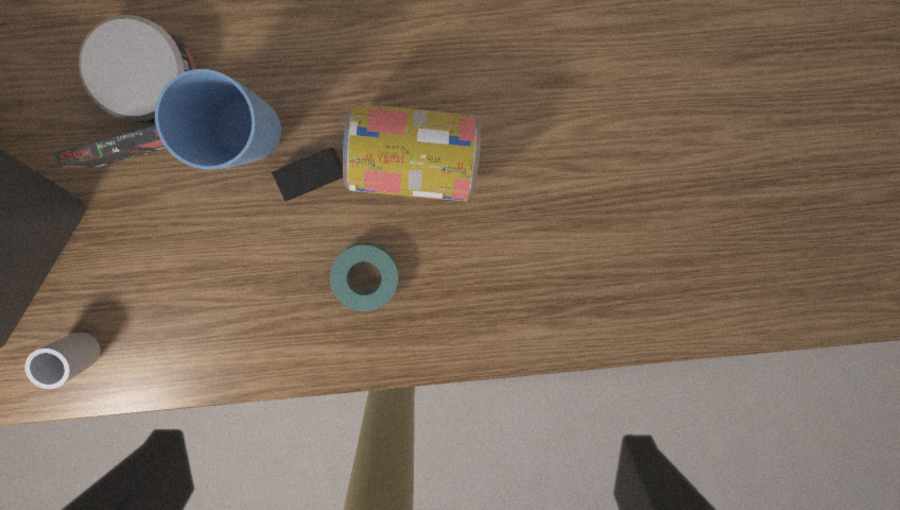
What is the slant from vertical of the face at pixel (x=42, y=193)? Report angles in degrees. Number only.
0
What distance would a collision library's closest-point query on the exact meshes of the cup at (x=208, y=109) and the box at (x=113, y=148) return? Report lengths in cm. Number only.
0.7
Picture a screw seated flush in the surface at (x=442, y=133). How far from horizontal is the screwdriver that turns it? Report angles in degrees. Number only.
61
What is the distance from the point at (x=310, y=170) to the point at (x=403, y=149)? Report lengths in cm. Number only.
9.9
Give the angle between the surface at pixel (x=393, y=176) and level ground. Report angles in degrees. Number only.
35
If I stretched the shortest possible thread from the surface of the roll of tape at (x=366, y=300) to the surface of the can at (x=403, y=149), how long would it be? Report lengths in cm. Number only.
5.1
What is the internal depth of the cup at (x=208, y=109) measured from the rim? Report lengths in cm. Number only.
10.2
